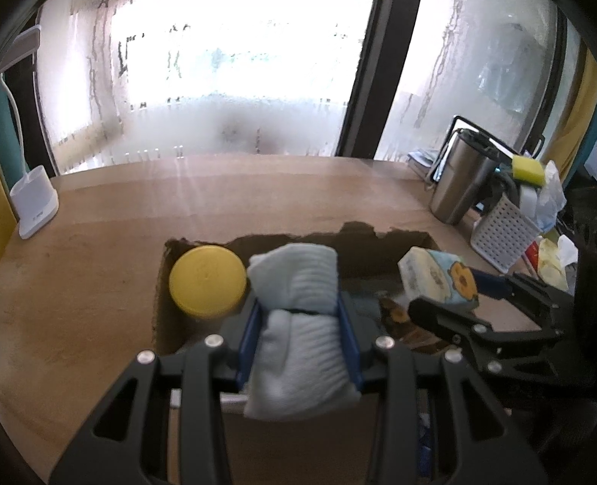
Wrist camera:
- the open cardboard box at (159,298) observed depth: 134 millimetres
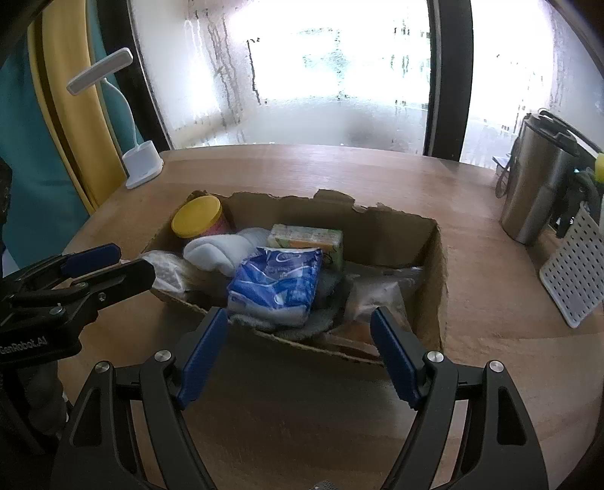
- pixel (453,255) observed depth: 222 millimetres
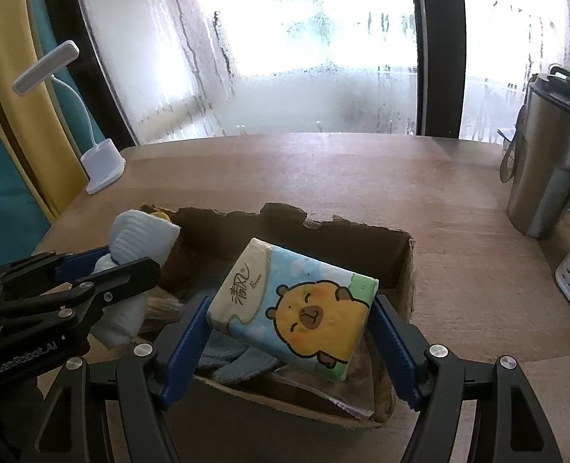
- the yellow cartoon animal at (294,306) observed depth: 102 millimetres
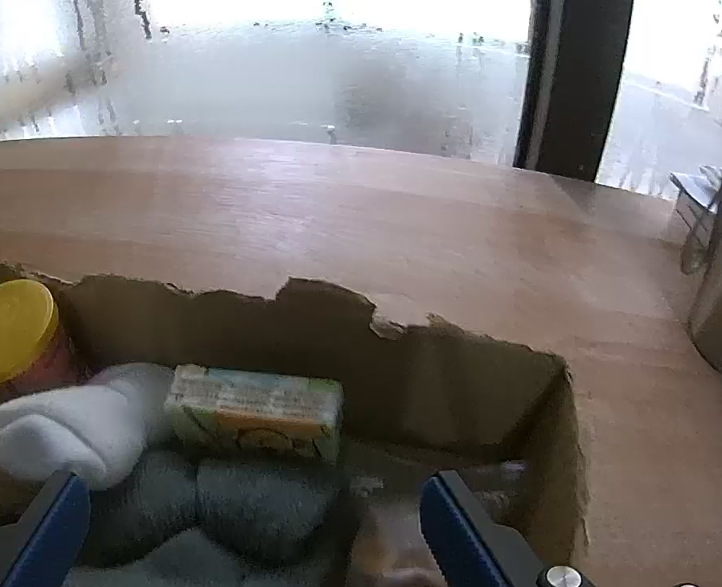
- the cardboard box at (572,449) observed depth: 146 millimetres
